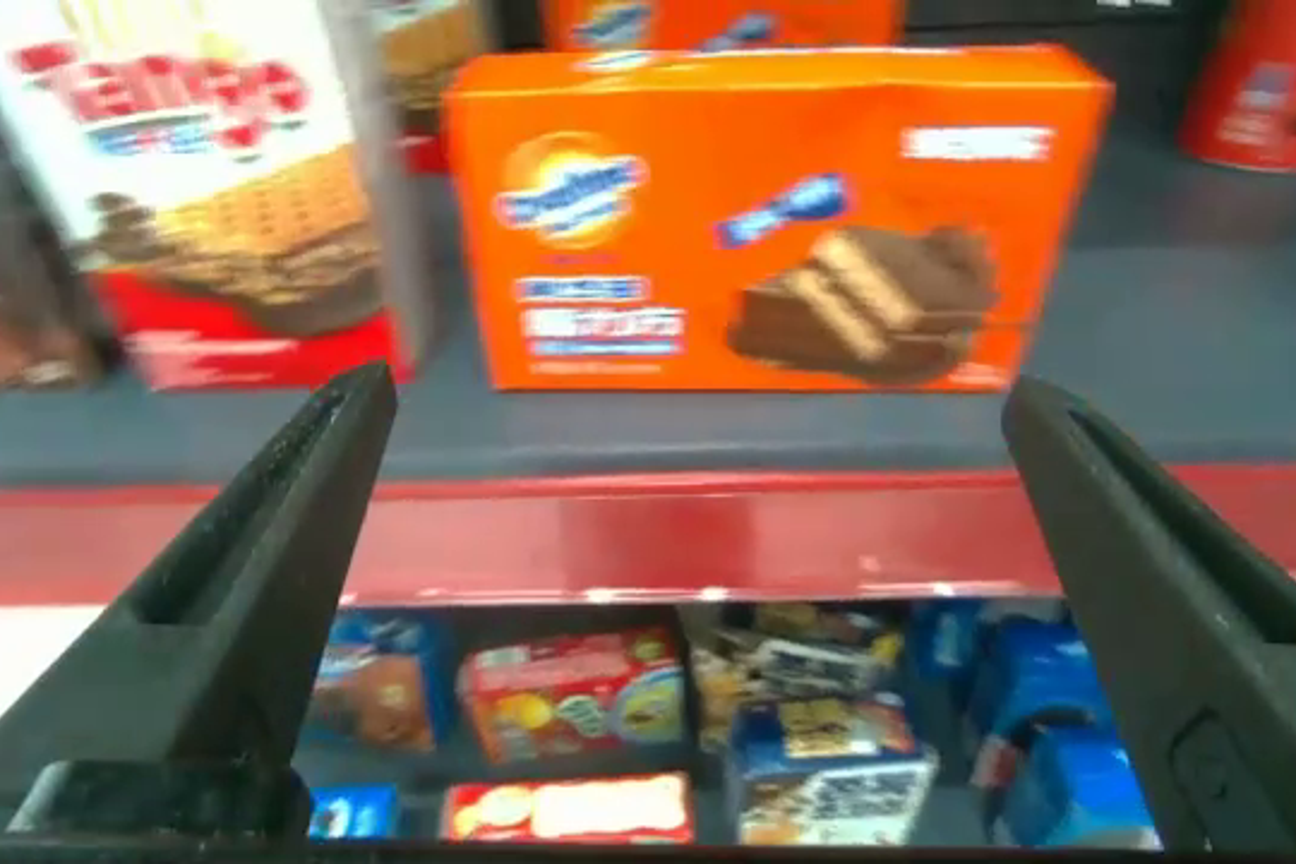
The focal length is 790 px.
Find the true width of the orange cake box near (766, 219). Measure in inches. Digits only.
4.1
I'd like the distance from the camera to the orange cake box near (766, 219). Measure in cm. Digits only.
23.2
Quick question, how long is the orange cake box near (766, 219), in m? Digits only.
0.178
